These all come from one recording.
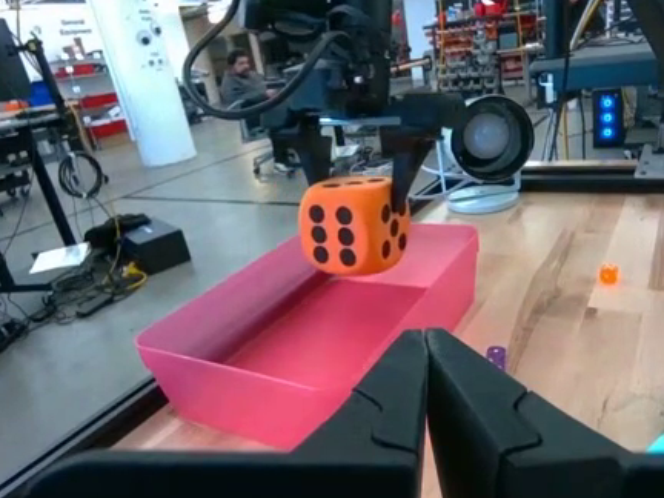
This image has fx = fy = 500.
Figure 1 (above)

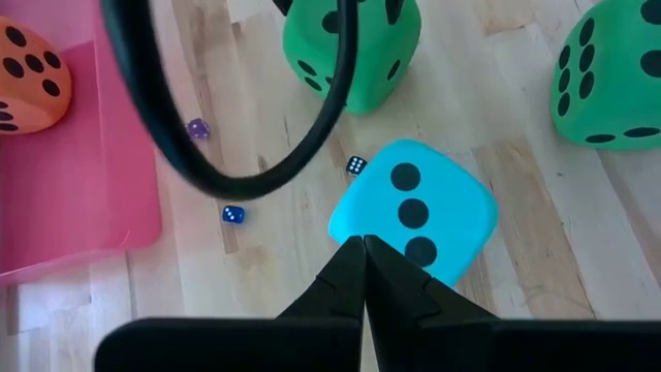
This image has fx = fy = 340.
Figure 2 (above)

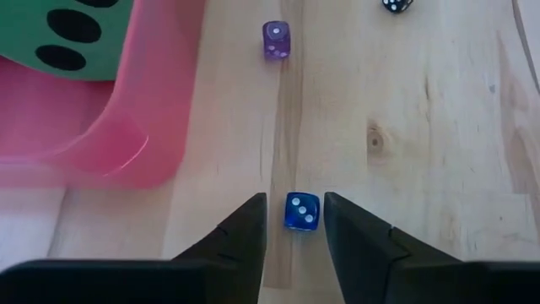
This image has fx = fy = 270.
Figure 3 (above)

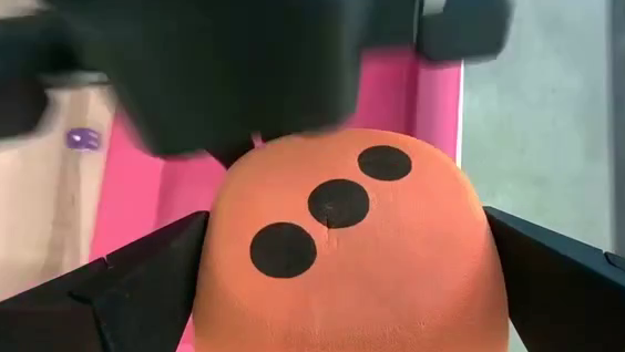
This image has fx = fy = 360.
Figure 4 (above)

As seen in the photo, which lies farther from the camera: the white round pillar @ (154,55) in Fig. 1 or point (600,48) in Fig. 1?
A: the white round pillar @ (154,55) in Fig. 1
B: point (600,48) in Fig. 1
A
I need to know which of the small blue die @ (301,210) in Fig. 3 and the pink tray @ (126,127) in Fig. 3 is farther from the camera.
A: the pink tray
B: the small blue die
B
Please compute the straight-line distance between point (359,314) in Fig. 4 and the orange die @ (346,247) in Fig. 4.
16 mm
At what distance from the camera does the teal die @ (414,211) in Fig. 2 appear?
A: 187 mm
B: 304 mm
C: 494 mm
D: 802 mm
A
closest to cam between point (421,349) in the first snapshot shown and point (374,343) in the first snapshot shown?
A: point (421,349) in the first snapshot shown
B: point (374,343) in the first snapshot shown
A
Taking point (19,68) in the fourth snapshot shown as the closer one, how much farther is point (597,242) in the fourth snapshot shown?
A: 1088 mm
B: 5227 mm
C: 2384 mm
A
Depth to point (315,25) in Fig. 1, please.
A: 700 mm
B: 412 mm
B
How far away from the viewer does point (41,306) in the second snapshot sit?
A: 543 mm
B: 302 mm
B
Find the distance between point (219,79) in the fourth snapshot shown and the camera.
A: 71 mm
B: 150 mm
A
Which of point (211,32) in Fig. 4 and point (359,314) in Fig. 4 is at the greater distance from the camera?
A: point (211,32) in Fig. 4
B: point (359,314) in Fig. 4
B
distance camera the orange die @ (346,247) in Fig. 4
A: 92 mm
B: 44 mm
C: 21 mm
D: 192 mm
A
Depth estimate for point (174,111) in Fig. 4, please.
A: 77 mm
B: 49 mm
A
